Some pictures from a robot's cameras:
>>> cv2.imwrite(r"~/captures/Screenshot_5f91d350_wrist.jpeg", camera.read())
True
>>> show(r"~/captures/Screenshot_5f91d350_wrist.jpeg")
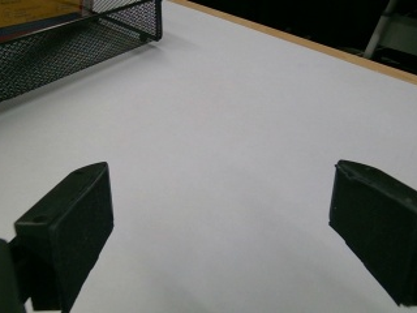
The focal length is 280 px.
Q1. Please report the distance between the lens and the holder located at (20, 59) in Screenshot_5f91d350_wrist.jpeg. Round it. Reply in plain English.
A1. About 24 centimeters.

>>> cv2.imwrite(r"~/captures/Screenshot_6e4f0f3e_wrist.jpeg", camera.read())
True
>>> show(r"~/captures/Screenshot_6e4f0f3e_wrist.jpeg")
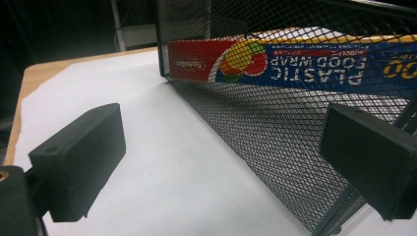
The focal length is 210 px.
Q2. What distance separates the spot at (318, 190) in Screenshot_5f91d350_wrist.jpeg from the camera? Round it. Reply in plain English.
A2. The camera is 21 centimeters from the spot at (318, 190) in Screenshot_5f91d350_wrist.jpeg.

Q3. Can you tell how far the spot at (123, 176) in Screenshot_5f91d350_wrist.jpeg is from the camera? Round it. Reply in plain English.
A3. About 21 centimeters from the camera.

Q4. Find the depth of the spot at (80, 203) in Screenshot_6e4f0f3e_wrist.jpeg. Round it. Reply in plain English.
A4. About 7 centimeters from the camera.

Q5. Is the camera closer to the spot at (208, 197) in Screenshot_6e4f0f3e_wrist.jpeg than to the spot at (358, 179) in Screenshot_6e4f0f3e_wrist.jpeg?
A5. No.

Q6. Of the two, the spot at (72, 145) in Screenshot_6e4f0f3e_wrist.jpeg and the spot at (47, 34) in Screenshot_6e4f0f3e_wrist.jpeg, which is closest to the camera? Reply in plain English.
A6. Going with the spot at (72, 145) in Screenshot_6e4f0f3e_wrist.jpeg.

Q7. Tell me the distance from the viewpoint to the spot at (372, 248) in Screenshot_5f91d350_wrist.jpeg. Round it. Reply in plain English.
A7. That's 8 centimeters.

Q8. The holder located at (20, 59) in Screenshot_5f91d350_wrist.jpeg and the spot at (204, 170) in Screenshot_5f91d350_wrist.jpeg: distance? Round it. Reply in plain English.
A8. Around 19 centimeters, point to point.

